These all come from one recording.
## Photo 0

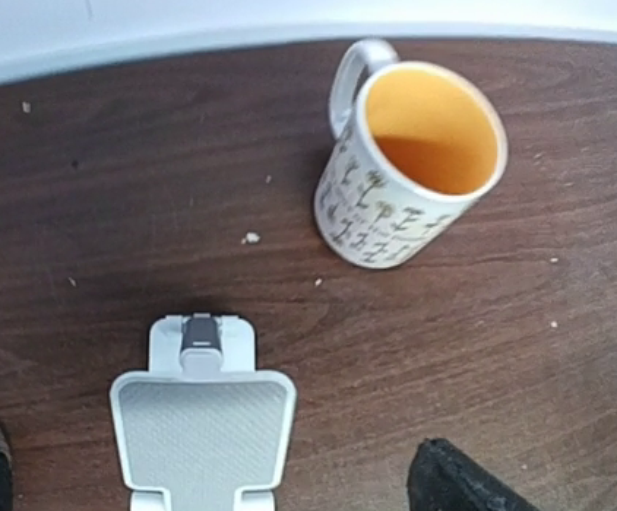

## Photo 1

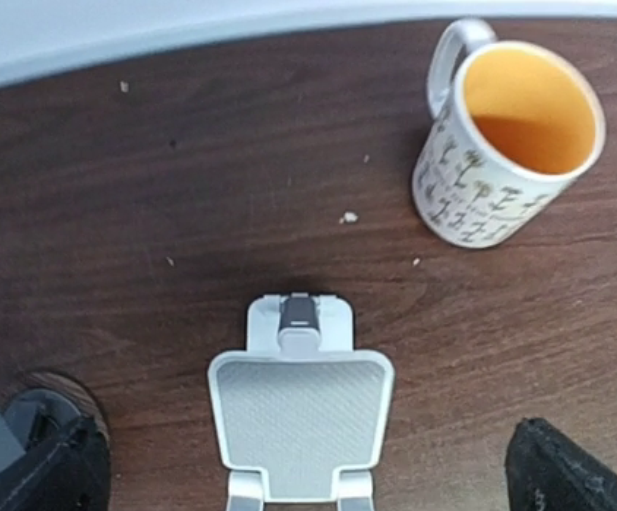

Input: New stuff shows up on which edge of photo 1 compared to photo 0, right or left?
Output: left
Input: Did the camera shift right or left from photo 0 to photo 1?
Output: left
